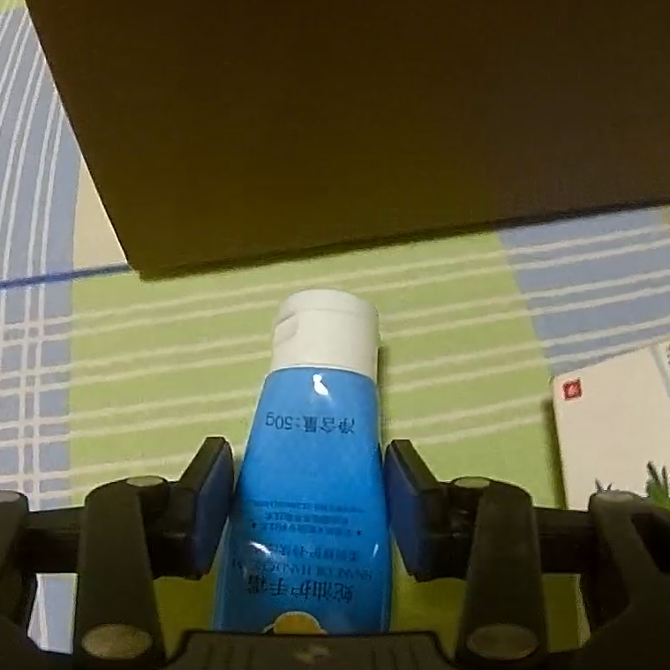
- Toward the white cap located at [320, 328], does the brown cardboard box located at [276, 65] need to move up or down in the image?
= down
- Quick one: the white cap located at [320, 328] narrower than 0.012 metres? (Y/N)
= N.
